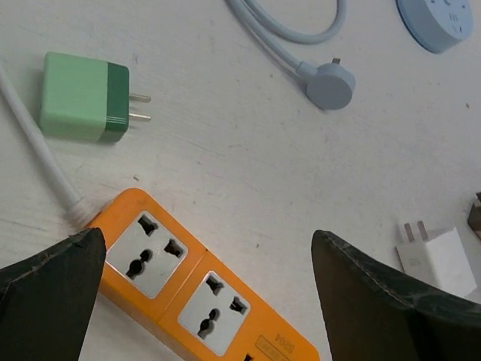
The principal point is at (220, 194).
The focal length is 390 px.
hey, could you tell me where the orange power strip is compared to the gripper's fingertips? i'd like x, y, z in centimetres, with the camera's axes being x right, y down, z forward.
(-2.4, 2.5, 5.2)
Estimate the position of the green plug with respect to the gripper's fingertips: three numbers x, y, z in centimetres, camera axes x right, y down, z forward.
(-6.6, -6.7, 5.8)
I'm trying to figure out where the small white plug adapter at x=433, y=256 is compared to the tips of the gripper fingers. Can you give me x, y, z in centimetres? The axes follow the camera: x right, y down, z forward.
(17.9, 3.4, 16.9)
